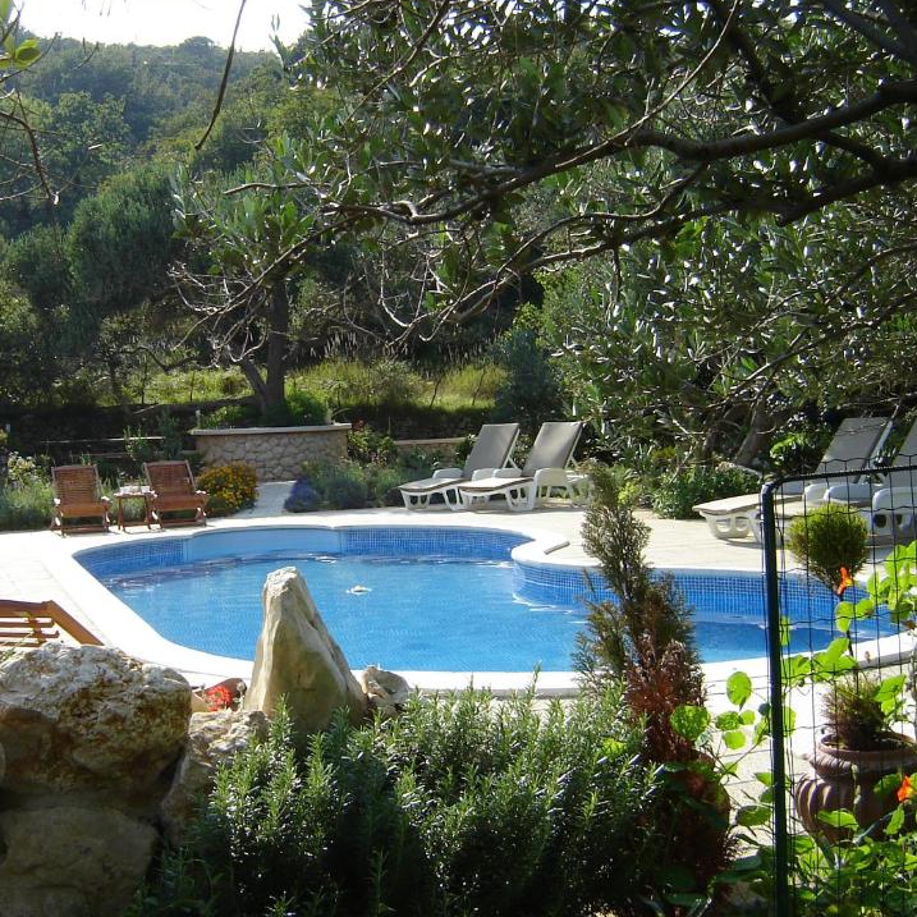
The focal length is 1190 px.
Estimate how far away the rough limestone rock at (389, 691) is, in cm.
431.6
